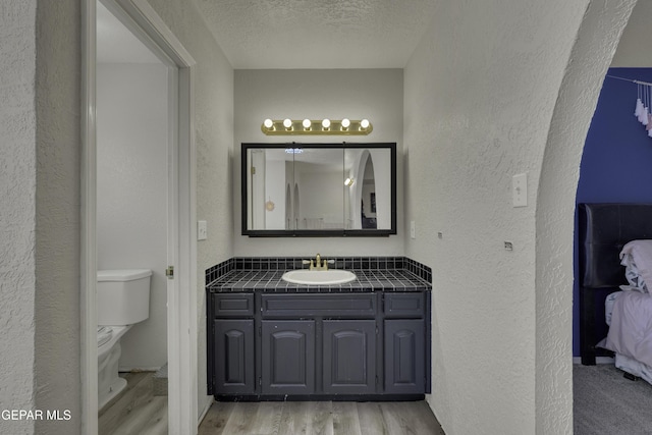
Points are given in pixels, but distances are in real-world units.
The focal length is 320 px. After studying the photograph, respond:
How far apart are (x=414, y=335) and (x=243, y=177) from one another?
1751mm

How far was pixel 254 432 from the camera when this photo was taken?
6.21ft

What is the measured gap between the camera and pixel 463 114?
61.5 inches

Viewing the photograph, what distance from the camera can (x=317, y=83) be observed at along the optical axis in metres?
2.68

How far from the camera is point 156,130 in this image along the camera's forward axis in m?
2.61

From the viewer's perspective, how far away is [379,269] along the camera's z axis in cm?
266

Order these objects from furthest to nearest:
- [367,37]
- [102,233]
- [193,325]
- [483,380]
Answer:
[102,233] > [367,37] > [193,325] > [483,380]

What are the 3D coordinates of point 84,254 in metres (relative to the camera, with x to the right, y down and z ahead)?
(-0.76, 0.11, 0.99)

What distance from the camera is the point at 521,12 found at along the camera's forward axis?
109cm

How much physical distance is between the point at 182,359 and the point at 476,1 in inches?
92.4

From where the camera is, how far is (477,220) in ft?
4.71

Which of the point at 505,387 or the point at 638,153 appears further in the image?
the point at 638,153

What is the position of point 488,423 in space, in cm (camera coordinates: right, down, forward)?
(69, 87, 134)

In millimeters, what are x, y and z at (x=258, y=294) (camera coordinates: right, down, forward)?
(-450, 514, 2109)

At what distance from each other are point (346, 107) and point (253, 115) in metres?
0.80

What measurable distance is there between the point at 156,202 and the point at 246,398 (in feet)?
5.49

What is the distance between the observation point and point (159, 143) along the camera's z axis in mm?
2609

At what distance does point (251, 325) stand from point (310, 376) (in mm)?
516

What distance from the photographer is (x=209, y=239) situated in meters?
2.12

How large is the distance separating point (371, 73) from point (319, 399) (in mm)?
2558

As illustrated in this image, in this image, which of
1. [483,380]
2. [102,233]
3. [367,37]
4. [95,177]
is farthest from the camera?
[102,233]

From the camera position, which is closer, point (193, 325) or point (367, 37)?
point (193, 325)

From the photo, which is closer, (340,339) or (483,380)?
(483,380)
